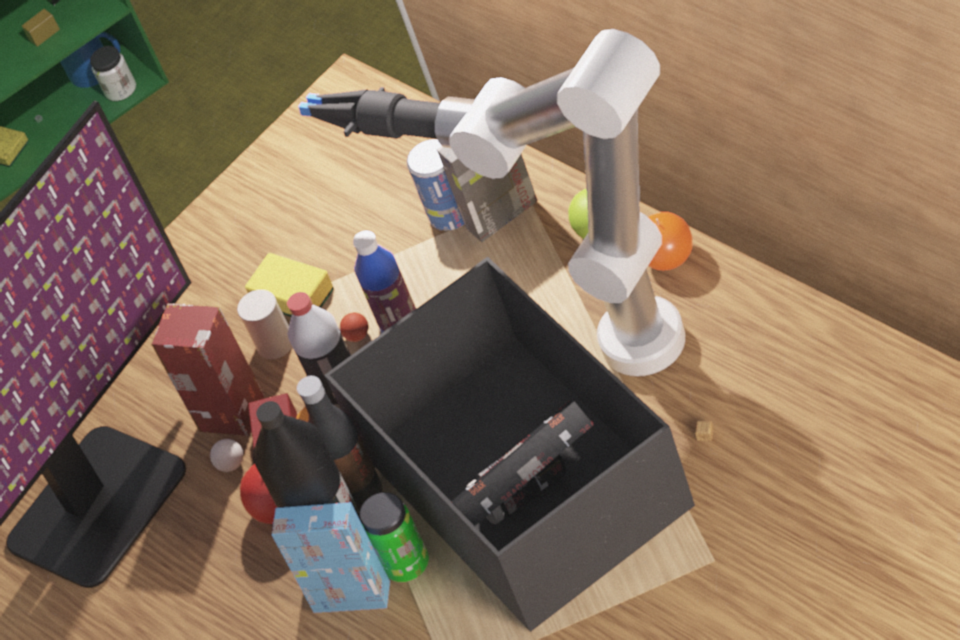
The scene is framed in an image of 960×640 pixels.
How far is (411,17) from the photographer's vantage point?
4060 millimetres

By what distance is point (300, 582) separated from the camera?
10.849 feet

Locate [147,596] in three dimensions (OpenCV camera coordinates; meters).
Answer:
(-0.426, 0.354, 3.441)

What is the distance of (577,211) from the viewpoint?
3585 millimetres

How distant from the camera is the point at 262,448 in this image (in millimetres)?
3201

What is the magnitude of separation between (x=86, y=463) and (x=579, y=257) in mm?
717

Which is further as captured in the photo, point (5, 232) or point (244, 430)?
point (244, 430)

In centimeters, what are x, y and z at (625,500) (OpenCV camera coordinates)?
(17.5, 21.7, 322.5)

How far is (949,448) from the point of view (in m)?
3.284

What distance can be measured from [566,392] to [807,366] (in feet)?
1.025

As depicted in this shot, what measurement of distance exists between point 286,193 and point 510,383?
0.518 m

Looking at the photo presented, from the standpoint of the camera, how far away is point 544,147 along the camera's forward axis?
13.357ft

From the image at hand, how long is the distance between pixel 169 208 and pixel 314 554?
1.945 metres

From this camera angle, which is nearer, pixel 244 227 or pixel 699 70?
pixel 699 70

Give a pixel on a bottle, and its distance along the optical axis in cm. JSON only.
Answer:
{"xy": [341, 441], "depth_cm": 333.5}

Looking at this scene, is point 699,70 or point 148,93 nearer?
point 699,70

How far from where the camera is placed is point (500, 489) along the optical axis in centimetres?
328.4

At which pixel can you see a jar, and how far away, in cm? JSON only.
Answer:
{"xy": [394, 537], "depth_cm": 327.6}

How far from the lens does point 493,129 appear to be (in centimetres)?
327.2
